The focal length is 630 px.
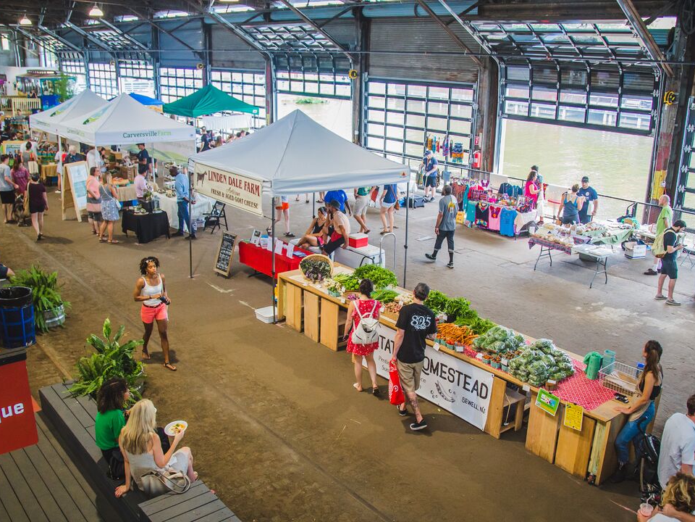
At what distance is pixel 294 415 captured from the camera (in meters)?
7.16

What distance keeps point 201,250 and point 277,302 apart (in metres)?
4.37

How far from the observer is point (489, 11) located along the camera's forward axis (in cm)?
1614

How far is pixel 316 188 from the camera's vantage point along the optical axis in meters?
9.34

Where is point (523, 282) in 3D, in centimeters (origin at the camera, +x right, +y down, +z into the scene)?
(336, 41, 1209)

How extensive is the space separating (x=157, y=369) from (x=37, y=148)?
15.6 meters

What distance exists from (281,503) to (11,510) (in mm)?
2253

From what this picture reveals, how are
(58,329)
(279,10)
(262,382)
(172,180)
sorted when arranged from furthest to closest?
1. (279,10)
2. (172,180)
3. (58,329)
4. (262,382)

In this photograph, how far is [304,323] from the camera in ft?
30.8

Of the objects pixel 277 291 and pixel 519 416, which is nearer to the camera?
pixel 519 416

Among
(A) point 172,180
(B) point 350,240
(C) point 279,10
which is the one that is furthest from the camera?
(C) point 279,10

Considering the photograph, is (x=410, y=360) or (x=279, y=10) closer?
(x=410, y=360)

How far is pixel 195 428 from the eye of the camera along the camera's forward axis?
6859 millimetres

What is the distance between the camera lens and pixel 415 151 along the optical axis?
22031 millimetres

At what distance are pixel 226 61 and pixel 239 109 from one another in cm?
964

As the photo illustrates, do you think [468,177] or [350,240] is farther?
[468,177]

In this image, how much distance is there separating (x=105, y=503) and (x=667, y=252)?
9563 millimetres

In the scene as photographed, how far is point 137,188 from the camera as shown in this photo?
582 inches

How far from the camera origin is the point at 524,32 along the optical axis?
16.3 m

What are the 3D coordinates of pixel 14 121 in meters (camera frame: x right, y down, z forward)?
(-14.93, -6.26, 28.50)

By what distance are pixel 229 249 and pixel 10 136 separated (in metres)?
16.8

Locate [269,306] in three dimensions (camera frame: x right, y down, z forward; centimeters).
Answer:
(-128, 74, 1042)

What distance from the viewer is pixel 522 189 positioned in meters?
16.5
